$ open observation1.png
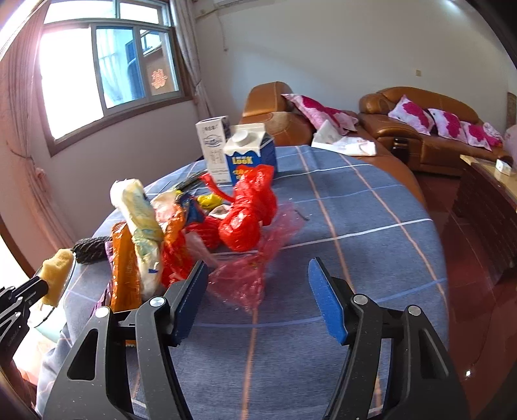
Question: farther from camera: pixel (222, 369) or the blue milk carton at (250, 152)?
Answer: I'd go with the blue milk carton at (250, 152).

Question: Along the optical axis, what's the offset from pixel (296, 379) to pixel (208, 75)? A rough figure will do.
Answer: The gap is 206 centimeters.

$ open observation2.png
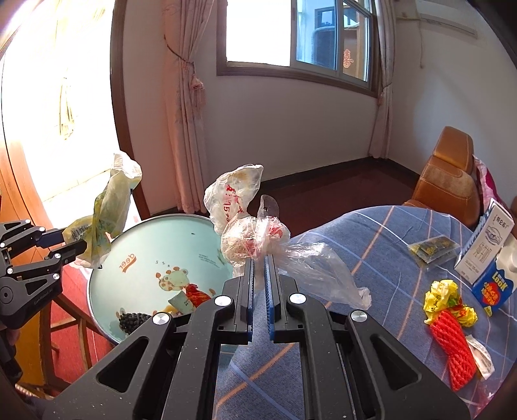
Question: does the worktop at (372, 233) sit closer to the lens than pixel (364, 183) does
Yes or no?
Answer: Yes

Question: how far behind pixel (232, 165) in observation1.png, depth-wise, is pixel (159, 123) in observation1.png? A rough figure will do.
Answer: 130 centimeters farther.

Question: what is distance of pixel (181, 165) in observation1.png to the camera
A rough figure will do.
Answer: Approximately 208 centimeters.

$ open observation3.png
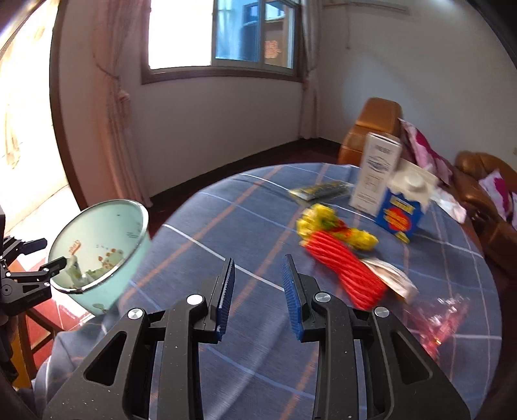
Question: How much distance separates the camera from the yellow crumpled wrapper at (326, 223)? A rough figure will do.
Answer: The depth is 24 centimeters.

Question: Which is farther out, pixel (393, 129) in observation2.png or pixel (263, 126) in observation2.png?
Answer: Pixel (393, 129) in observation2.png, by depth.

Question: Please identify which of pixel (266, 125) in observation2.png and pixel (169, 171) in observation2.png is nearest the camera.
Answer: It's pixel (169, 171) in observation2.png.

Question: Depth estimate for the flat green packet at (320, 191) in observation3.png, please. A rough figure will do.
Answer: Close to 33 centimeters.

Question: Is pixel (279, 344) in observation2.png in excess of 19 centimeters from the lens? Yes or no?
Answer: No

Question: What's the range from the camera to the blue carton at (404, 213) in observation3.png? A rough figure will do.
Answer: The camera is 24 centimeters from the blue carton at (404, 213) in observation3.png.

